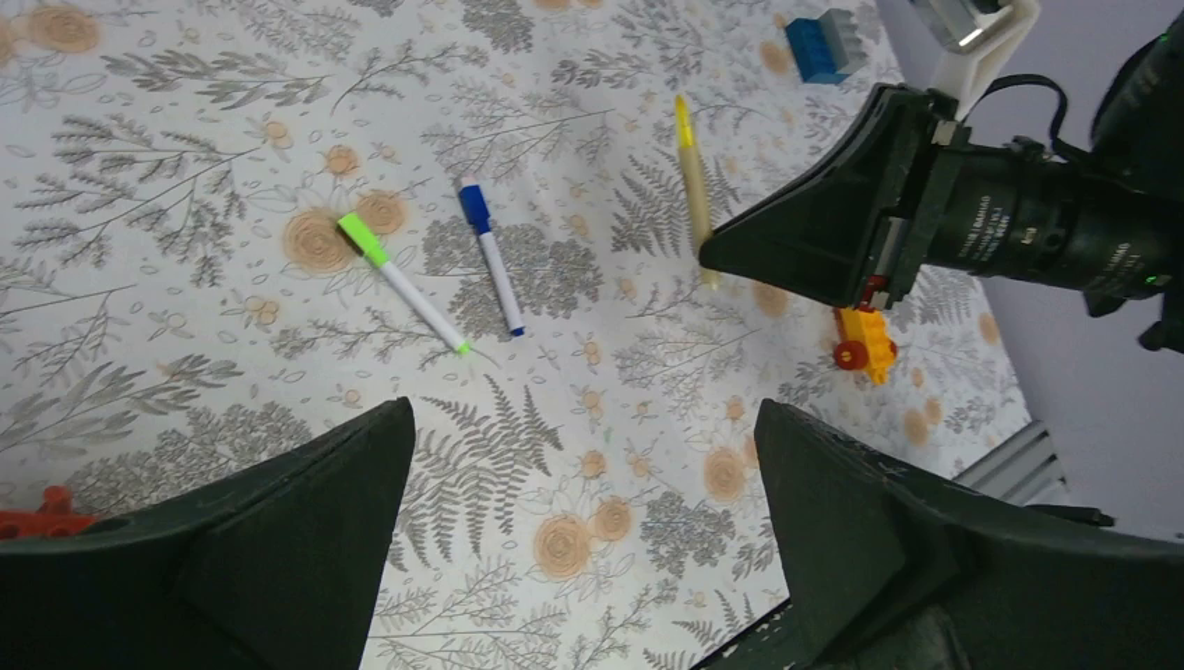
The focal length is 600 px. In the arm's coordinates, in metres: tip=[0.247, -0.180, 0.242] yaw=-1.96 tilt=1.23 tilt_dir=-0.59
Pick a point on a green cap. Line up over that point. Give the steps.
Green cap: pixel (351, 222)
Going straight down, the gripper lands at: (385, 477)
Gap right in the picture ≈ -0.039 m
Gap up in the picture ≈ 0.143 m
Picture right, in the arm's axes = (cos(yaw), sin(yaw)) = (cos(-1.96), sin(-1.96)) = (-0.379, -0.925)
Picture up, in the arm's axes = (-sin(yaw), cos(yaw)) = (0.925, -0.379)
Move = gap right * picture right + gap up * picture up = -0.039 * (-0.379, -0.925) + 0.143 * (0.925, -0.379) = (0.147, -0.018) m
Target = tip + move = (0.247, -0.180) + (0.147, -0.018) = (0.394, -0.198) m
Length of the move = sqrt(0.147^2 + (-0.018)^2) = 0.148 m
Already lined up (within 0.02 m)? 0.148 >= 0.02, so no
